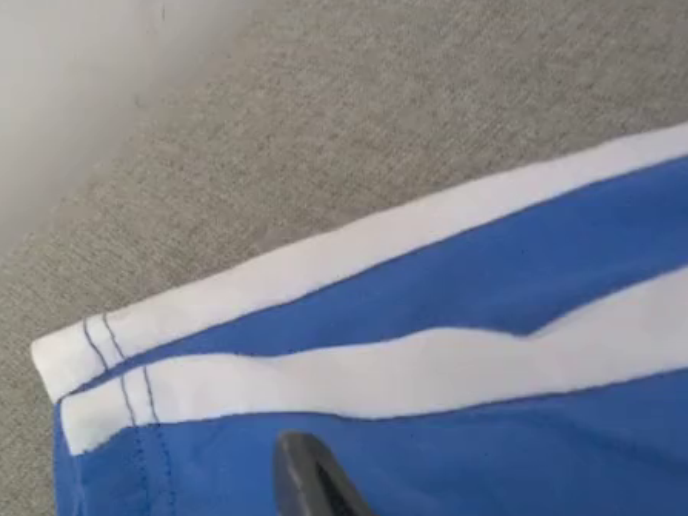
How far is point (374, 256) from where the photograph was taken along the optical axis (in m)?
0.194

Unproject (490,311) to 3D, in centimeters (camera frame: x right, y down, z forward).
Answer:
(3.2, 1.3, 18.3)

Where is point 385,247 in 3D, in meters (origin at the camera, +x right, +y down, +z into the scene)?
(0.009, -0.002, 0.194)

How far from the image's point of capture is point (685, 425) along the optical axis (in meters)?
0.161

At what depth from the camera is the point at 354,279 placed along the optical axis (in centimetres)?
18.9

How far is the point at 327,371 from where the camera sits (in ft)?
0.597

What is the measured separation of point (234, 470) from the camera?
0.557 ft

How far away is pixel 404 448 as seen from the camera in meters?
0.167

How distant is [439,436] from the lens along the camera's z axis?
0.555ft

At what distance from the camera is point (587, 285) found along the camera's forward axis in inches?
7.18

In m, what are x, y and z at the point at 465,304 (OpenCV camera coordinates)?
(0.026, 0.011, 0.184)

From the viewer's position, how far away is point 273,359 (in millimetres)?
185
